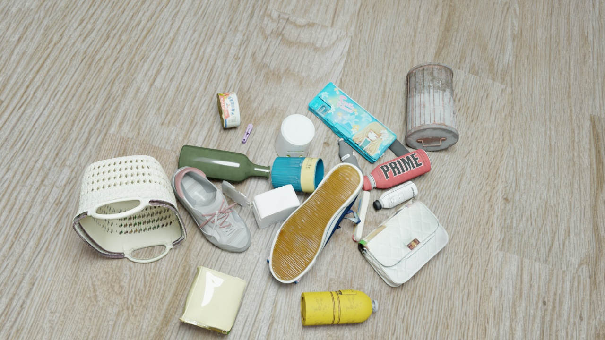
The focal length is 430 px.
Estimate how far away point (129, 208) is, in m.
0.791
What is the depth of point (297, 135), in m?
1.002
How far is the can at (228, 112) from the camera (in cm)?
105.1
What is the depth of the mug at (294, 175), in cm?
102.3
